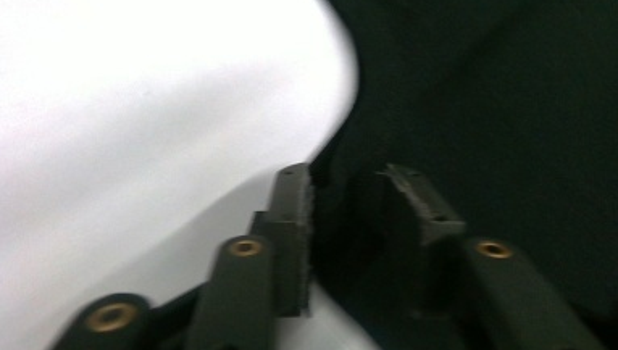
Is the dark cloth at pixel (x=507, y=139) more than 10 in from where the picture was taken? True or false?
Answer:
False
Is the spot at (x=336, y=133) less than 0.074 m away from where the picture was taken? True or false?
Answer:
False
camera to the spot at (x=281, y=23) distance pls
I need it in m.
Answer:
0.143
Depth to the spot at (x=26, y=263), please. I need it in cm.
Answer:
9.7
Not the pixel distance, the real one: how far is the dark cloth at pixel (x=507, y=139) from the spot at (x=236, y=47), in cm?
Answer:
11.3
